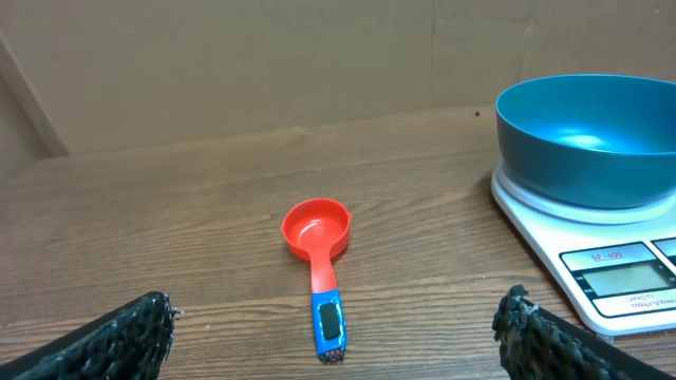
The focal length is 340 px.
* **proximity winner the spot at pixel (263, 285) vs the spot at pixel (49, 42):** spot at pixel (263, 285)
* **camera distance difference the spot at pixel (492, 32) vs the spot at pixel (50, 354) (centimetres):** 46.7
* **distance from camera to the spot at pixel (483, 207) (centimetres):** 35.7
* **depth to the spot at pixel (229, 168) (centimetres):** 49.7
